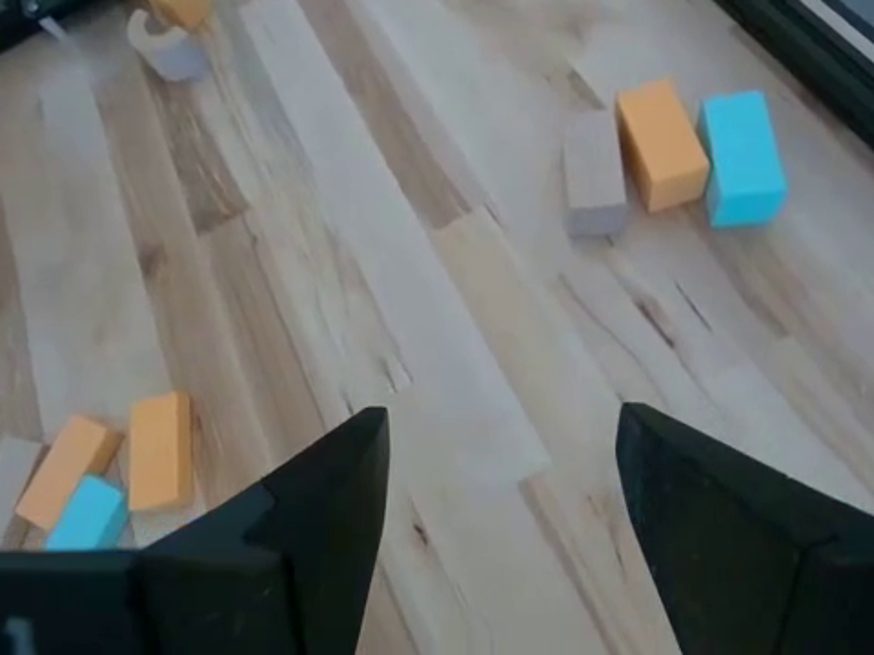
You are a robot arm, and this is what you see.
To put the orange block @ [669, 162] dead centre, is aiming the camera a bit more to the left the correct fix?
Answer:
No
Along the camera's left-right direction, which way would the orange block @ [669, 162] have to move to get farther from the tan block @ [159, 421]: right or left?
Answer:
Right
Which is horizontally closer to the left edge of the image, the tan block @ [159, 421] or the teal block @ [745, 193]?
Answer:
The tan block
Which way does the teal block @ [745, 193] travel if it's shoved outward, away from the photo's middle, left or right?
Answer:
Right
